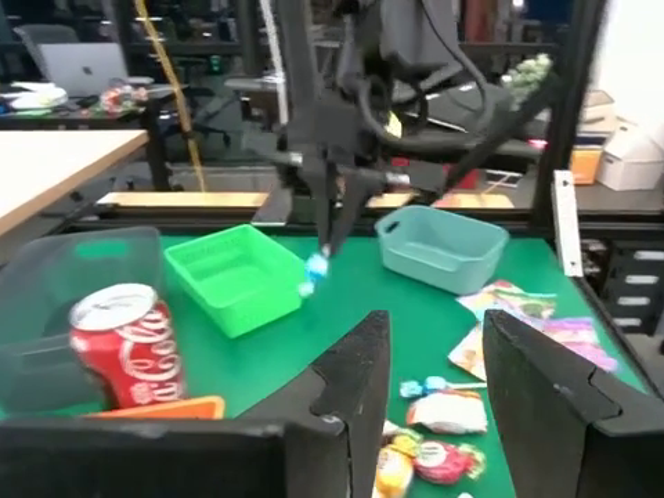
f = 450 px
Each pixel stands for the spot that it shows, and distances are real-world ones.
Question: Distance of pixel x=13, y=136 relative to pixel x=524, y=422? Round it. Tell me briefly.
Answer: The straight-line distance between pixel x=524, y=422 and pixel x=13, y=136 is 139 cm.

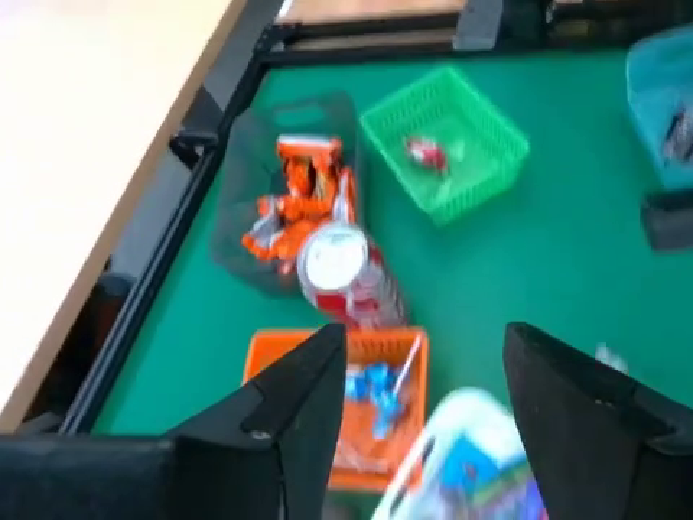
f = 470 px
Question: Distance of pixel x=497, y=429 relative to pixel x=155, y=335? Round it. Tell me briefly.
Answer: The straight-line distance between pixel x=155, y=335 and pixel x=497, y=429 is 37 cm.

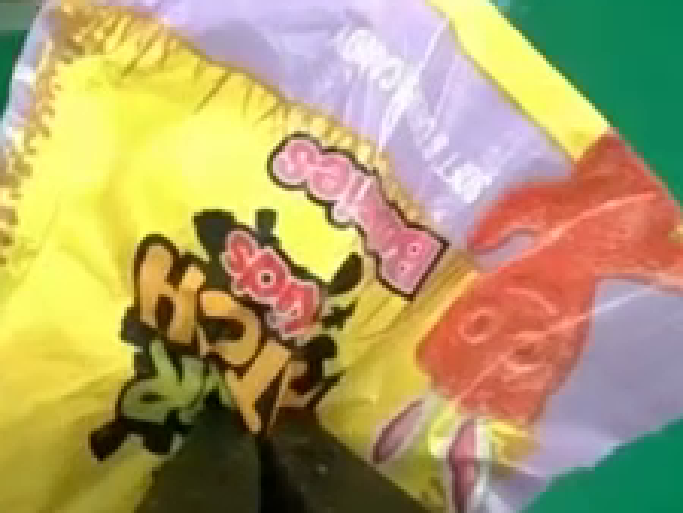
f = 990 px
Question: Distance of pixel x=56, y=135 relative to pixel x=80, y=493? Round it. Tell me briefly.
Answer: The straight-line distance between pixel x=80, y=493 and pixel x=56, y=135 is 4 cm.

